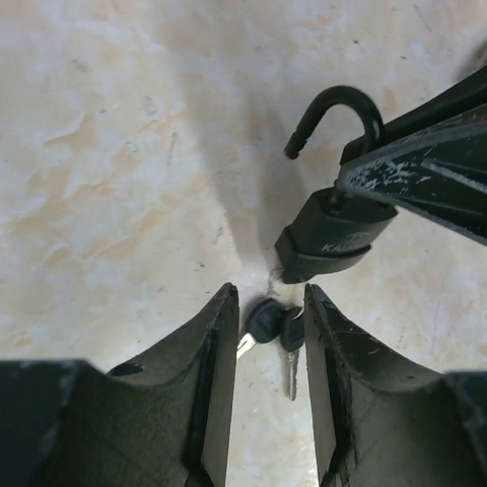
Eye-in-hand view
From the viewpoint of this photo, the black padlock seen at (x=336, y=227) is 0.198 m away.
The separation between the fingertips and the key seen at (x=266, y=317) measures 0.104 m.
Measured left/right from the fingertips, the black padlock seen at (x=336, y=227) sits 0.032 m to the right.
